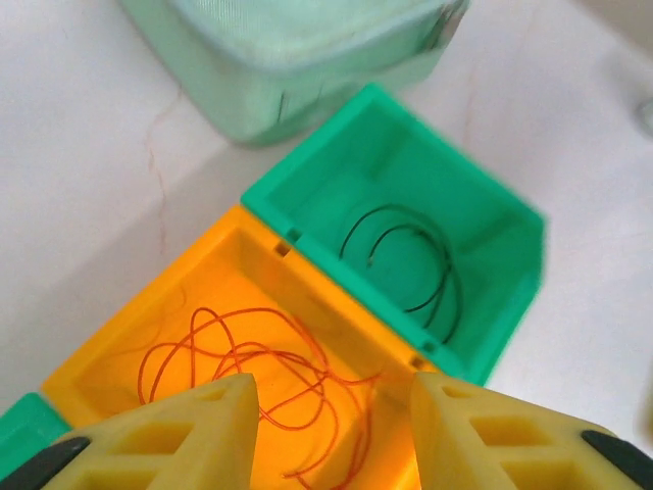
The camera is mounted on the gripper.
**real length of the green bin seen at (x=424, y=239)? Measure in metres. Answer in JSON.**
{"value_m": 0.181}

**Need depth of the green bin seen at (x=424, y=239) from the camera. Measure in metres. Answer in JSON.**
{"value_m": 0.308}

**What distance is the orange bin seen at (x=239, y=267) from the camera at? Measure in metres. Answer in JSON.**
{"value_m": 0.259}

